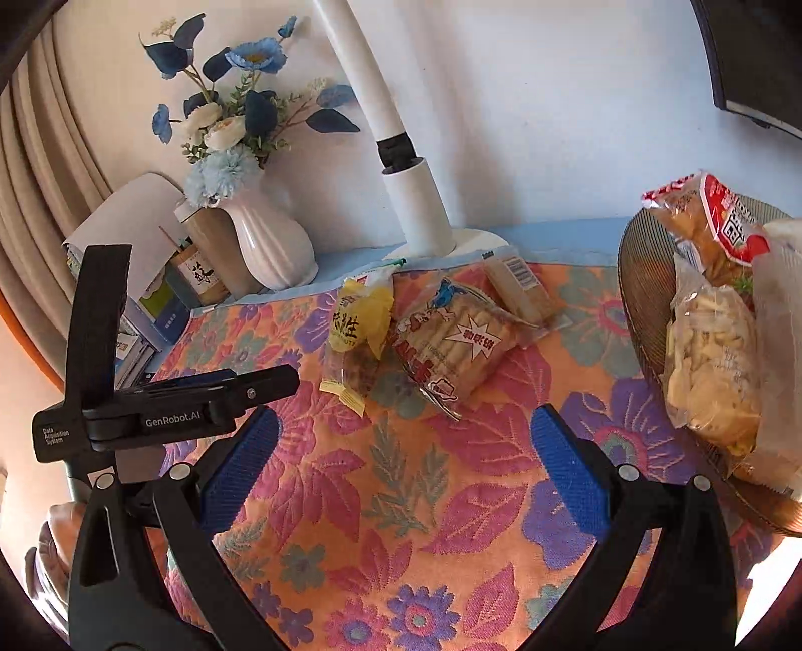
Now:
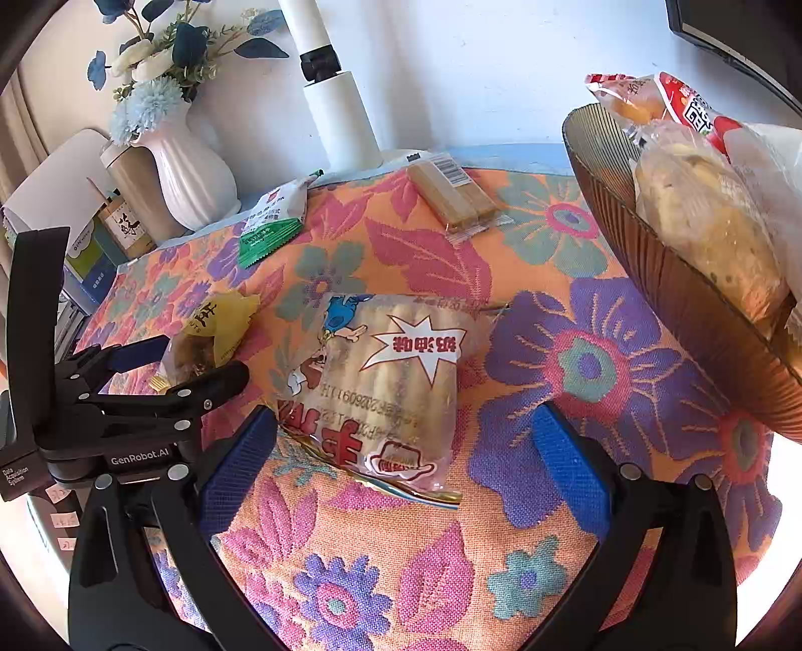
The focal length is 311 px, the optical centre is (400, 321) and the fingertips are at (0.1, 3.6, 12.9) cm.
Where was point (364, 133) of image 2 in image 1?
[438, 219]
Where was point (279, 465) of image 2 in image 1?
[381, 521]
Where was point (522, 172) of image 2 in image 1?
[580, 266]
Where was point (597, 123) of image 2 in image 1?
[648, 228]
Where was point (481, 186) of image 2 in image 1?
[545, 285]
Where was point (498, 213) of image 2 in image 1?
[559, 316]
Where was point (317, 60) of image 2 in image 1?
[393, 148]
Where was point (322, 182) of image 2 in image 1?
[404, 269]
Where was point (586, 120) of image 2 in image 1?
[638, 228]
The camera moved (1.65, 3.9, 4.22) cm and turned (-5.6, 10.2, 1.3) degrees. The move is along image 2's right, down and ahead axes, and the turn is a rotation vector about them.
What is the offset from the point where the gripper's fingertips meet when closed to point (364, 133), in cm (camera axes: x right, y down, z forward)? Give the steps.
Match in image 1: (438, 219)
Lens distortion: too large to triangulate
Depth ≈ 23.7 cm
Right of the camera ≈ -3.2 cm
Down from the camera ≈ -16.6 cm
Offset = (right, down, depth) − fingertips = (-3.2, -16.6, 23.7) − (0.1, 3.6, 12.9) = (-3.3, -20.2, 10.8) cm
Would the fingertips close on that exact spot? no
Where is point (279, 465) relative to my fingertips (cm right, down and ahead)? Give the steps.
Match in image 1: (381, 521)
Lens distortion: too large to triangulate
Depth ≈ 11.8 cm
Right of the camera ≈ -5.3 cm
Down from the camera ≈ 6.3 cm
Offset = (right, down, depth) − fingertips = (-5.3, 6.3, 11.8) − (0.1, 3.6, 12.9) = (-5.4, 2.7, -1.1) cm
Would the fingertips close on that exact spot? no
